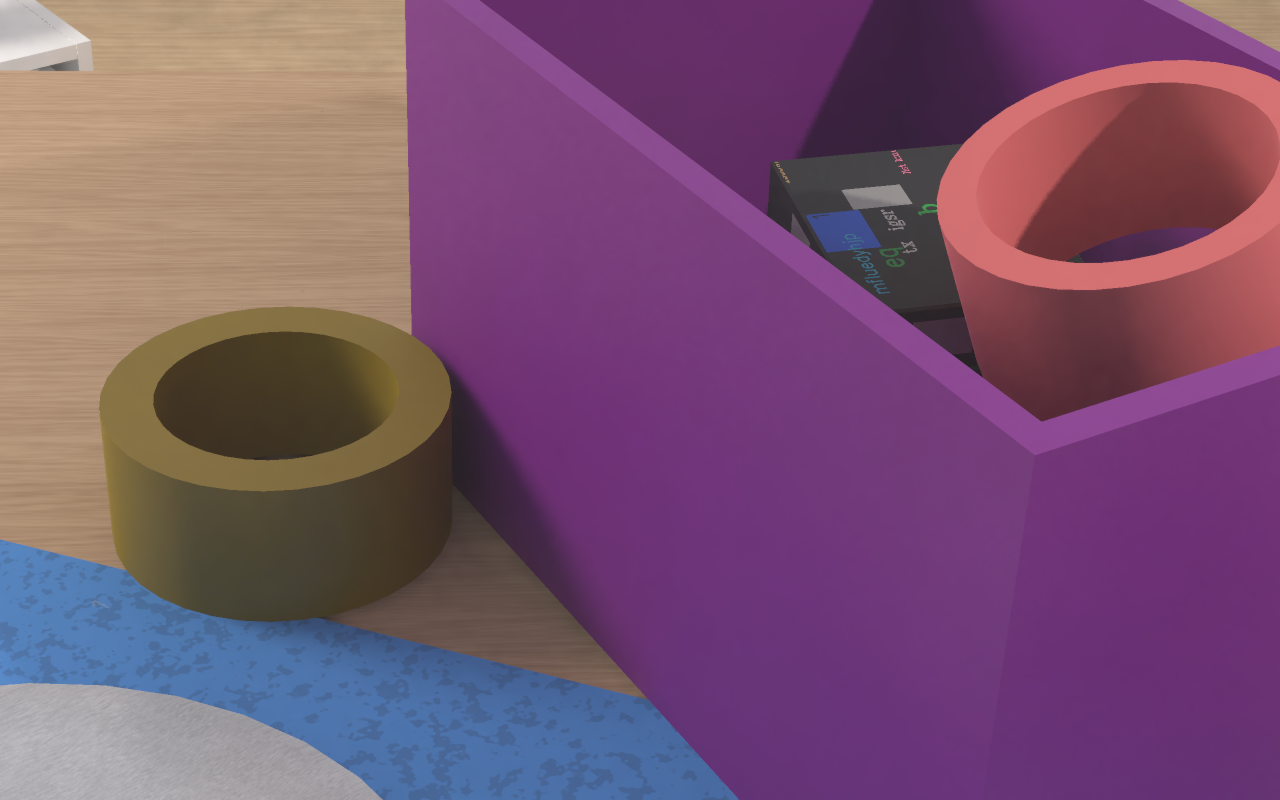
Pixel (387, 69) vs pixel (451, 364), which is nearer the lens?
(A) pixel (387, 69)
(B) pixel (451, 364)

(B)

Find which of pixel (843, 100) and pixel (578, 447) lies farther from the camera.
(A) pixel (578, 447)
(B) pixel (843, 100)

(B)

Relative to pixel (1048, 109), how far back does pixel (402, 290) sit?
(A) 12.6 centimetres
(B) 26.6 centimetres
(C) 56.0 centimetres
(D) 6.0 centimetres

(B)

